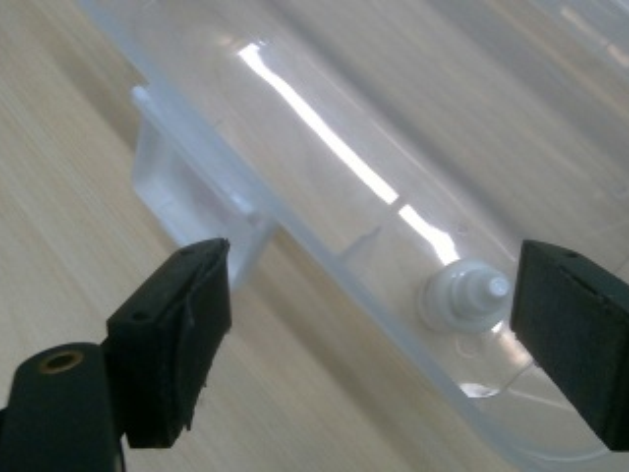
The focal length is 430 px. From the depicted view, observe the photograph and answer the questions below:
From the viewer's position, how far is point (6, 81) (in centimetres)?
26.7

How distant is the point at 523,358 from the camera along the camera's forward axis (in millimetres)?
212

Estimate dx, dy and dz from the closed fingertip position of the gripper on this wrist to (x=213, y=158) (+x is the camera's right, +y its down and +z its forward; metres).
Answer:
(-0.046, -0.032, 0.028)

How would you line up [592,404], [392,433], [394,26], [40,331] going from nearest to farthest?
1. [592,404]
2. [392,433]
3. [40,331]
4. [394,26]

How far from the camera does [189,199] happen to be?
0.593 feet

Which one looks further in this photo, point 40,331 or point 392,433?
point 40,331

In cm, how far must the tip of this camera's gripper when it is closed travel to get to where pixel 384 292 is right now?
11.6

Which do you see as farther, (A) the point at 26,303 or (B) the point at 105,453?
(A) the point at 26,303

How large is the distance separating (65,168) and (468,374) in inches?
9.85

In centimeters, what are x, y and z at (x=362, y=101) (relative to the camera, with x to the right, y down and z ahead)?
(2.8, -7.8, 24.7)

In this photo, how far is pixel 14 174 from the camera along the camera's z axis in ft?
0.832

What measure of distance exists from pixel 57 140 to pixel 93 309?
4.08 inches

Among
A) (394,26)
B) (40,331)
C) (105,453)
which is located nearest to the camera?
(105,453)

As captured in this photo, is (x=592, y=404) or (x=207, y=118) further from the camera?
(x=207, y=118)

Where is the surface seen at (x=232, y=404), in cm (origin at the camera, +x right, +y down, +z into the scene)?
(-4.1, 8.5, 21.8)

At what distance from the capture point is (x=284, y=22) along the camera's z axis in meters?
0.262

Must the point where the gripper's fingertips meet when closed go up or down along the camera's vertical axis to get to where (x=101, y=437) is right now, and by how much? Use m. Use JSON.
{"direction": "down", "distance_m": 0.017}

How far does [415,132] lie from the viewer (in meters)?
0.240

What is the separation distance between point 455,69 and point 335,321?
161mm

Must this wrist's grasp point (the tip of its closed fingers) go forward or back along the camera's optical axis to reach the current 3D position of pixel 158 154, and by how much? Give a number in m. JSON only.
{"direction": "forward", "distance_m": 0.066}

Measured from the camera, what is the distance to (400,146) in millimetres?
239

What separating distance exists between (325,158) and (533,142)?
11.7cm

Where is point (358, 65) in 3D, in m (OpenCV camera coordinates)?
(0.027, -0.101, 0.252)

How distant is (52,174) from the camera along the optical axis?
0.827 ft

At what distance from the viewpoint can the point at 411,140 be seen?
0.240m

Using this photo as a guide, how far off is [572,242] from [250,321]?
0.577 feet

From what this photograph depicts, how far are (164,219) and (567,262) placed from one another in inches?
6.05
